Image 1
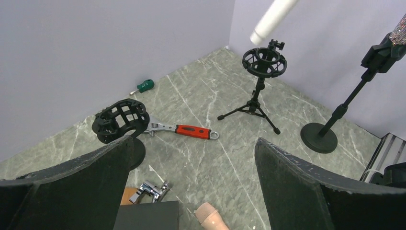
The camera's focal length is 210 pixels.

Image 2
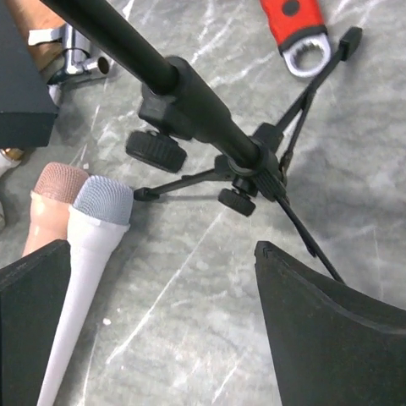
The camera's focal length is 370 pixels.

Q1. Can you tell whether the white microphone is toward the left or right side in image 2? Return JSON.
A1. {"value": "left"}

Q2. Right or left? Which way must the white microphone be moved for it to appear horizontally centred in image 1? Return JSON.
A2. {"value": "left"}

